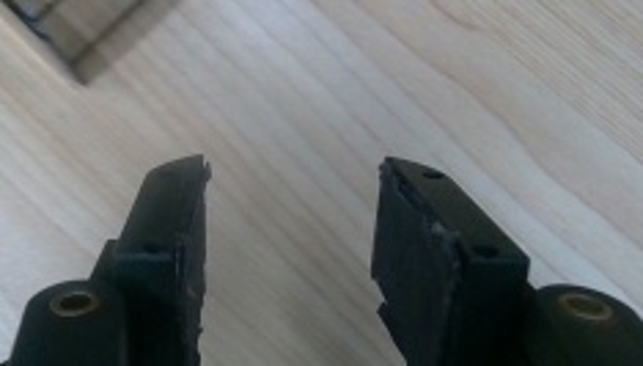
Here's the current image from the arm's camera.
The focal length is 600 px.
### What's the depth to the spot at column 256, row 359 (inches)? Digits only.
5.8

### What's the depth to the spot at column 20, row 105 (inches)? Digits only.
6.0

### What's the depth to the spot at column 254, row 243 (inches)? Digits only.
6.0

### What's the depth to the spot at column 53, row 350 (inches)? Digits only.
2.3

